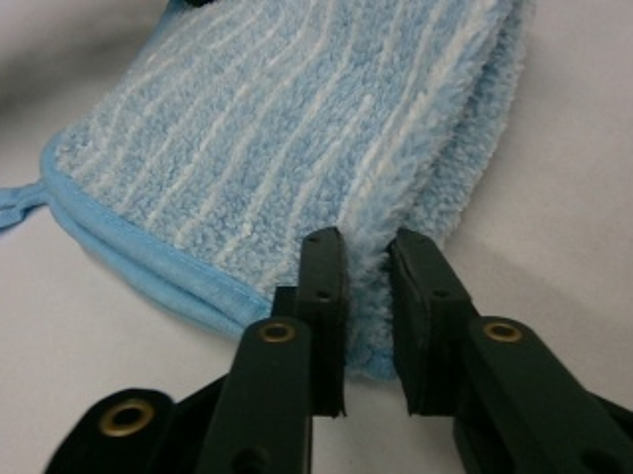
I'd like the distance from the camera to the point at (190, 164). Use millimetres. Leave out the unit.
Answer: 152
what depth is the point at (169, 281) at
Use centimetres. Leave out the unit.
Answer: 12.1
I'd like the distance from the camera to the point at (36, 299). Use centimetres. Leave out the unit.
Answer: 15.7
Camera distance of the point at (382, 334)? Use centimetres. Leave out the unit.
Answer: 9.0
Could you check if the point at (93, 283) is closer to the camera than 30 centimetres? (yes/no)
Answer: Yes.
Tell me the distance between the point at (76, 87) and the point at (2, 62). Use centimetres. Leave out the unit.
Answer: 8.4
